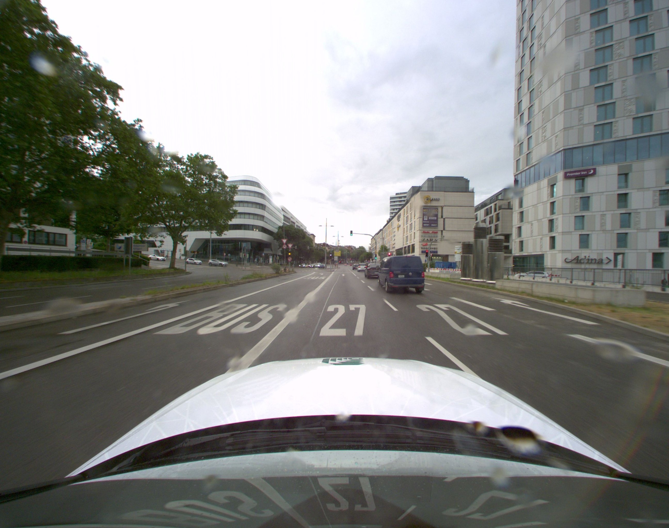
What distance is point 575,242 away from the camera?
1538 inches

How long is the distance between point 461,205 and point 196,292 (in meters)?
69.3

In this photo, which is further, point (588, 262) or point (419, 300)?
point (588, 262)

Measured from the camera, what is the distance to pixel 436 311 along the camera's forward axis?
7869mm

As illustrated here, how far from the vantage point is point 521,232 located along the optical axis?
50223mm

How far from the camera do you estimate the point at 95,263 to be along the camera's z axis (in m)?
27.0

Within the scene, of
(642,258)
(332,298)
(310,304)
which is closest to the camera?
(310,304)

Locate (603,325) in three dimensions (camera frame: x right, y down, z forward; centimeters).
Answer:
(633, 149, 598)

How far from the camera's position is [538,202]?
4523 centimetres

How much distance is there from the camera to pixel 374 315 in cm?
746

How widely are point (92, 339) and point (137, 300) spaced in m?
5.14

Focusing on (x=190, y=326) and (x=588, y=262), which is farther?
(x=588, y=262)

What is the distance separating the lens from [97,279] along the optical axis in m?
20.0

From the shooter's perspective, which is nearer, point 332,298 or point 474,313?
point 474,313

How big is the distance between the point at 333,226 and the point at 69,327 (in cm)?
6739

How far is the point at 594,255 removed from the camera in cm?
3799

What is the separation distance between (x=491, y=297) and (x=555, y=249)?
140 ft

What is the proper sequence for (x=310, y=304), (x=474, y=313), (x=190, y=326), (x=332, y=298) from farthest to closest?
1. (x=332, y=298)
2. (x=310, y=304)
3. (x=474, y=313)
4. (x=190, y=326)

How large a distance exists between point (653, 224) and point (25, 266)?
237ft

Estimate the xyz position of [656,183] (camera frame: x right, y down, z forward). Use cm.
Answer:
(4442, -1099, 3508)

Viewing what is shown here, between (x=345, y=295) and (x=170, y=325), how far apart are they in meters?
7.64

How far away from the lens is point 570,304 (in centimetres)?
855

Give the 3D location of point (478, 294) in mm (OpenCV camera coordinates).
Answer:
(6717, 1533, 12098)
